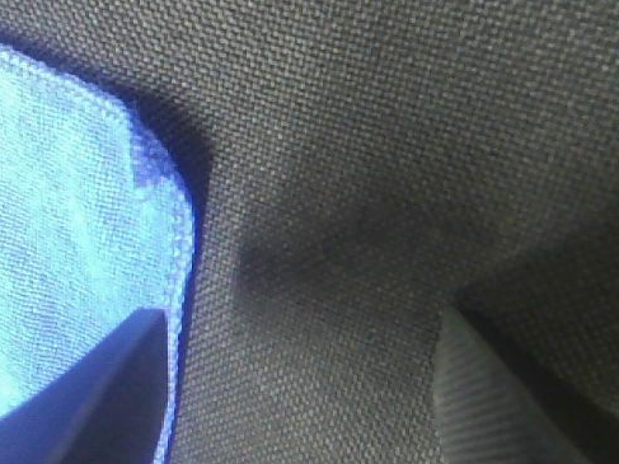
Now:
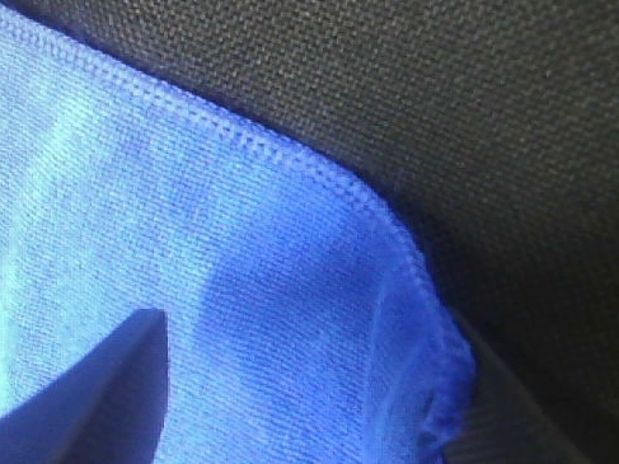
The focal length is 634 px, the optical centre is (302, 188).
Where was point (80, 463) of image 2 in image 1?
on the gripper
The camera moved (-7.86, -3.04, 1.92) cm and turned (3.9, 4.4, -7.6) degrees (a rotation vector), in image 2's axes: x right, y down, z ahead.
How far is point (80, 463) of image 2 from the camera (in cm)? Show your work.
Match in image 1: it moves with the camera, so can't triangulate
Estimated depth ≈ 7.7 cm
